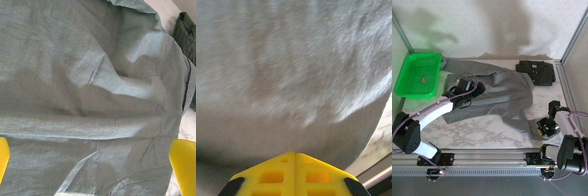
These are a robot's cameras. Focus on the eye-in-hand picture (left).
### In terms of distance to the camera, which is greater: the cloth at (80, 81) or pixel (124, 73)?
pixel (124, 73)

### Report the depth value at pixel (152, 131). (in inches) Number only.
13.9

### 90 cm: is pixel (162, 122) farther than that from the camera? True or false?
False

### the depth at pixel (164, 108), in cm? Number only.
37.9

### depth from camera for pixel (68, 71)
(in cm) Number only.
22.6

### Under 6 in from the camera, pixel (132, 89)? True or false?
False

